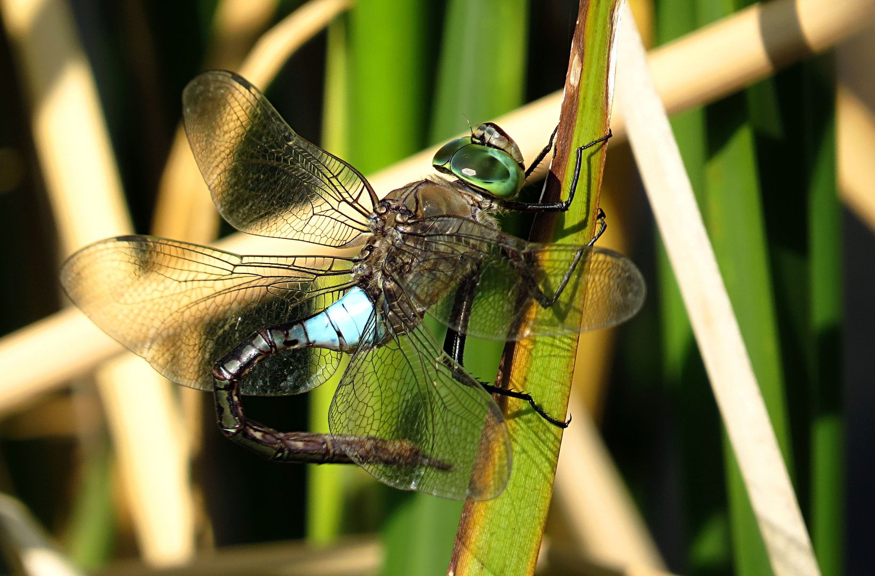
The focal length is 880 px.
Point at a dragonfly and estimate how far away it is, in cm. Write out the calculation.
Pixel: (350, 294)
Opposite edges: (74, 254), (630, 316)
Apparent size = √((630 − 74)² + (316 − 254)²) = 559 px
Physical size ≈ 6.7 cm
Depth = focal length × physical size / apparent size = 880 × 6.7 / 559 = 10.5 cm
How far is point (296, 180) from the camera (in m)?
0.11
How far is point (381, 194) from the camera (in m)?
0.11
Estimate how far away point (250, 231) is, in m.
0.11
